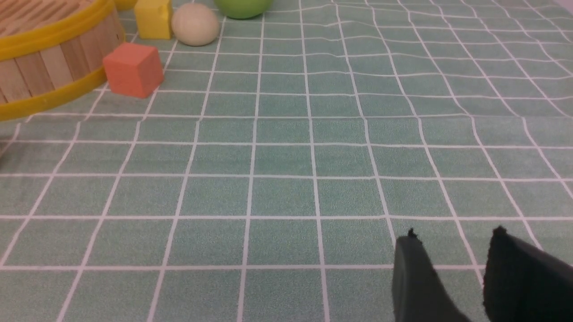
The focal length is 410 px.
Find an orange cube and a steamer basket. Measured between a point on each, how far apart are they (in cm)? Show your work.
Orange cube: pixel (132, 64), depth: about 35.7 cm
Steamer basket: pixel (60, 34), depth: about 34.4 cm
Difference across the image: about 5.9 cm
Depth difference = 35.7 - 34.4 = 1.3 cm
Straight-line distance = sqrt(difference across the image^2 + depth difference^2) = sqrt(5.9^2 + 1.3^2) = 6.0 cm
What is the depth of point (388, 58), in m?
0.426
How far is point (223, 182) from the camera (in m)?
0.292
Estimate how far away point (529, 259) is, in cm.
9.3
